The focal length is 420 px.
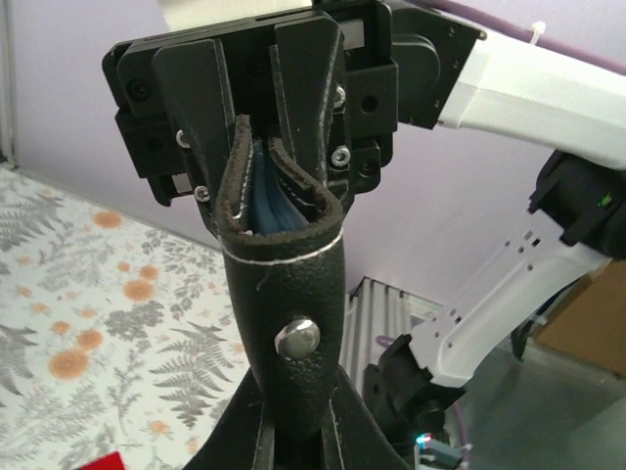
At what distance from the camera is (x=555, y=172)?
1.186ft

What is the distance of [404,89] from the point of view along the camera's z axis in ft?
0.705

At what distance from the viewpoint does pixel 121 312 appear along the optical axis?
560 mm

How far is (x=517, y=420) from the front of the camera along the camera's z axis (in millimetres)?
652

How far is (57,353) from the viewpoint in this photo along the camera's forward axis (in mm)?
481

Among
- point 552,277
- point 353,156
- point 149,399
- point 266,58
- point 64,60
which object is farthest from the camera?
point 64,60

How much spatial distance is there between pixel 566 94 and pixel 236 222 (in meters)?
0.272

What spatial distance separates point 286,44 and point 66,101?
75.0cm

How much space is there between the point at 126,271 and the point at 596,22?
0.719 metres

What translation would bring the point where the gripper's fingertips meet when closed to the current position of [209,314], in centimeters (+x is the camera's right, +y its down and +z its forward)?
(-14.8, 8.2, 51.7)

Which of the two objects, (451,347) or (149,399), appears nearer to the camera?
(451,347)

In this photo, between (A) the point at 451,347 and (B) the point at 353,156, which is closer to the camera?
(B) the point at 353,156

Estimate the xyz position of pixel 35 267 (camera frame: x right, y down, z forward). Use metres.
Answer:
(-0.388, 0.046, 0.568)

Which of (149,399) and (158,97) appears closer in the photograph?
(158,97)

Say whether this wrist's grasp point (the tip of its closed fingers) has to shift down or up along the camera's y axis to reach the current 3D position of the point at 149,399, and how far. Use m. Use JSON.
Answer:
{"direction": "down", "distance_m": 0.156}

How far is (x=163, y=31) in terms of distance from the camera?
0.632 metres

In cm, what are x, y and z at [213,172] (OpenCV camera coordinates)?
(-2.4, -1.5, 10.0)

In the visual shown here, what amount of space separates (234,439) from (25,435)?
0.469 m

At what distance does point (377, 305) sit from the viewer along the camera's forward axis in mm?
755

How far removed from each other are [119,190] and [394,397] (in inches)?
24.35

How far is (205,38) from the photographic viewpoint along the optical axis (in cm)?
12.6

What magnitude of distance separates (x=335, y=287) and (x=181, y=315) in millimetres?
575

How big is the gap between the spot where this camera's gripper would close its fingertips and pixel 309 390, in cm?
3.1

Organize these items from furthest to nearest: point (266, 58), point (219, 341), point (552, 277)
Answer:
point (219, 341), point (552, 277), point (266, 58)

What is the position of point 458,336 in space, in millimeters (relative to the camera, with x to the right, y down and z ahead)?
(143, 100, 426)

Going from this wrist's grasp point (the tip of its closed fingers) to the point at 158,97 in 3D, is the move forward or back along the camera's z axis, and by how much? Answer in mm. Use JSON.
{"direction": "forward", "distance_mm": 44}

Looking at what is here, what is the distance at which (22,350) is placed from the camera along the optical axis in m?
0.468
